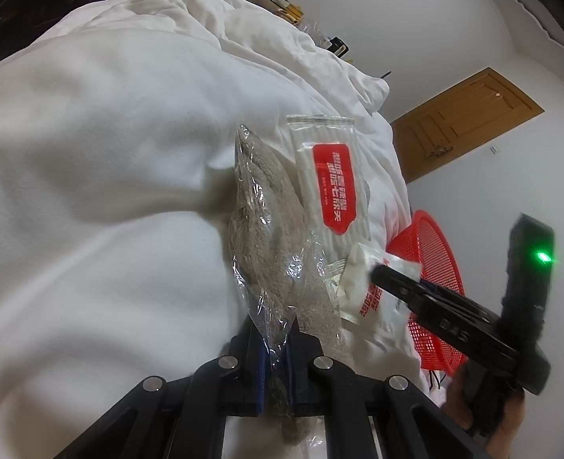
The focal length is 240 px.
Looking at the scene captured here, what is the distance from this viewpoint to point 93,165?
74 millimetres

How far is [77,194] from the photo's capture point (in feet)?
0.241

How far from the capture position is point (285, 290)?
0.433 ft

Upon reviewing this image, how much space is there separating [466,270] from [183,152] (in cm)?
174.0

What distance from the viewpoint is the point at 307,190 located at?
19.5cm

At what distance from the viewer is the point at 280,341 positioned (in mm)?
109

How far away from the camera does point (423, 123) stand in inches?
81.85

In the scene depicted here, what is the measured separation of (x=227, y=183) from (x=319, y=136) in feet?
0.322

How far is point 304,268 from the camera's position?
0.144 m

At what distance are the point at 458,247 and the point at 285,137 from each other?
1709 mm

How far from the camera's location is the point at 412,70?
185.0 cm

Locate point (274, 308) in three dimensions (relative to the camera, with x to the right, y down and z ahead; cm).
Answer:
(-0.4, 4.1, 12.2)

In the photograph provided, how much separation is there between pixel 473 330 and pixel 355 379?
0.319 ft

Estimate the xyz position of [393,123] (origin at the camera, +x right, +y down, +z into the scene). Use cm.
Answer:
(129.3, -125.4, 245.0)

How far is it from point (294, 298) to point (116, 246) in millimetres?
96

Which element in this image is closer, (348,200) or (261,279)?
(261,279)

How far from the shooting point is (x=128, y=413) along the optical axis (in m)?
0.046

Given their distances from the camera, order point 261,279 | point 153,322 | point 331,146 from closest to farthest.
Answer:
point 153,322, point 261,279, point 331,146

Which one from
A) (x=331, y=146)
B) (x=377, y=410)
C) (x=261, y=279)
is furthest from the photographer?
(x=331, y=146)

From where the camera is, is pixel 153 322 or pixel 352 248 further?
pixel 352 248

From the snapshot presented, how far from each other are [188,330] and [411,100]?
2976mm

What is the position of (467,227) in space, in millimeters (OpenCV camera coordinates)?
(1322, -50, 1370)

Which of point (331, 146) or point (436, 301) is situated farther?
point (331, 146)
